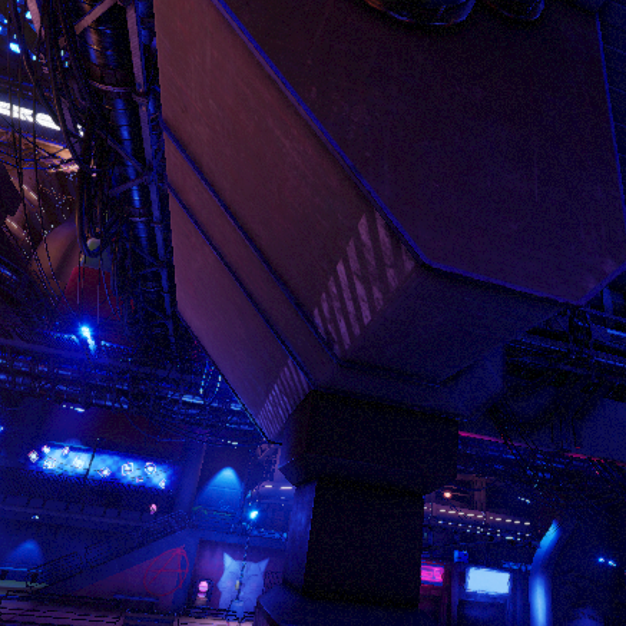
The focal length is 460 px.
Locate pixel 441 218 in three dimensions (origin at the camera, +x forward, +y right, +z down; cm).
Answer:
(451, 126, -89)

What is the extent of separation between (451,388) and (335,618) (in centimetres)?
413

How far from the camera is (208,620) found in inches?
965

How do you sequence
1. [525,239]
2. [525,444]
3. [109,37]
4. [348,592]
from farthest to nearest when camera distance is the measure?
[525,444] → [109,37] → [348,592] → [525,239]

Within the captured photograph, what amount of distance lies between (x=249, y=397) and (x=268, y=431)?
3.80ft

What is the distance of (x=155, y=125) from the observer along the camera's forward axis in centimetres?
1584

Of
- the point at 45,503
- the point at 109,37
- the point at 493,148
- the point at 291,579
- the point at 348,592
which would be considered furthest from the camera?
the point at 45,503

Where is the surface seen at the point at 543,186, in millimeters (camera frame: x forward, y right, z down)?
(5064, 2533, -1352)

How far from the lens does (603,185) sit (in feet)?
17.5

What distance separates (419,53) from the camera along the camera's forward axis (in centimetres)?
545

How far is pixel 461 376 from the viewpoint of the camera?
7.46 m

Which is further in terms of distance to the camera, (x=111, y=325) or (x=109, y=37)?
(x=111, y=325)

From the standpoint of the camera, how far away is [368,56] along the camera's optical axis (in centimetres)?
521

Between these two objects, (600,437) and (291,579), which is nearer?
(291,579)

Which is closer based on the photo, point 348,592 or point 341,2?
point 341,2

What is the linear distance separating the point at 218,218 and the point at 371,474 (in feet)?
17.1

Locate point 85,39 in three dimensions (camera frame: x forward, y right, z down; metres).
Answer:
(10.71, -4.82, -5.76)

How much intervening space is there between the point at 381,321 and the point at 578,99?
3.74 m

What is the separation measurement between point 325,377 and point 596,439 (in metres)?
11.0

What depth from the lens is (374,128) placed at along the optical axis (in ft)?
15.7

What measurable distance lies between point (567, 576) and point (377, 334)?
34866 mm

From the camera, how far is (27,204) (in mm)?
54933

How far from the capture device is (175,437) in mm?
42395
